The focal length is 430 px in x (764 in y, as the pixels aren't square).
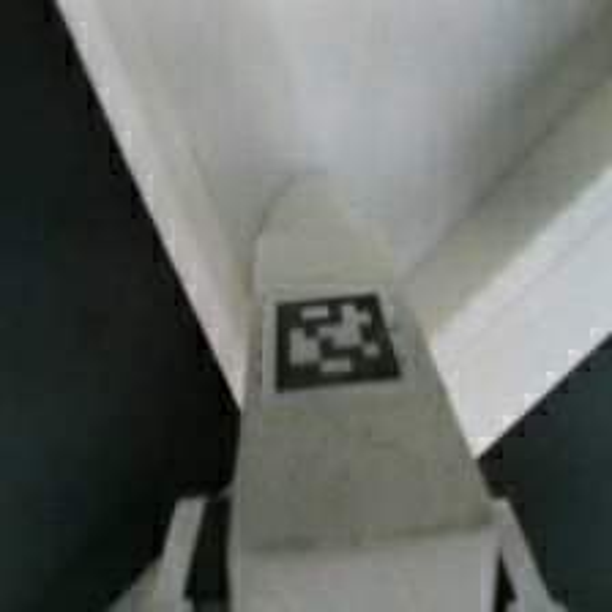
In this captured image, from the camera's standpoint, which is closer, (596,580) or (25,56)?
(25,56)

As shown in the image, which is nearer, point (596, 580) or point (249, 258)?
point (249, 258)

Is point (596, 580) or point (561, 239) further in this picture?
point (596, 580)

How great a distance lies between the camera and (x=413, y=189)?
135 mm

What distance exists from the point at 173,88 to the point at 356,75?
0.05 m

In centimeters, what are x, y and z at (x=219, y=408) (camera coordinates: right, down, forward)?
(-3.1, 2.1, 14.9)

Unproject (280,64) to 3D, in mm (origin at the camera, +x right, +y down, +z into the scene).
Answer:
(-9, -38, 124)

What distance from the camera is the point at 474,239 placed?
129 mm

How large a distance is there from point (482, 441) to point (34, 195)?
0.455 ft

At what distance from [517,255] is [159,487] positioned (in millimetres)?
124

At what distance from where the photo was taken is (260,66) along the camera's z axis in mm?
124

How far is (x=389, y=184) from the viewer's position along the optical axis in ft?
0.44

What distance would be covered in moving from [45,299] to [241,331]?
6.7 cm

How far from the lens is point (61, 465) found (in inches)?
5.88

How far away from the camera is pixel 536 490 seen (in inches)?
6.65

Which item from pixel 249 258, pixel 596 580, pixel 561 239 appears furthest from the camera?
pixel 596 580

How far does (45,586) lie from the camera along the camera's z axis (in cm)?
16.0

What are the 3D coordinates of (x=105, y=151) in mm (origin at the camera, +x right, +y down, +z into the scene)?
(-60, -25, 127)

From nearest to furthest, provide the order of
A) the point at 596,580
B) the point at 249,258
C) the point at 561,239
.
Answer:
1. the point at 561,239
2. the point at 249,258
3. the point at 596,580

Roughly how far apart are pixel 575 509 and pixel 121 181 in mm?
181

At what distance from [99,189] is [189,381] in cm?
4.4

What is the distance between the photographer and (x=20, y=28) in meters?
0.12

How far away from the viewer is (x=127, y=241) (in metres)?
0.13
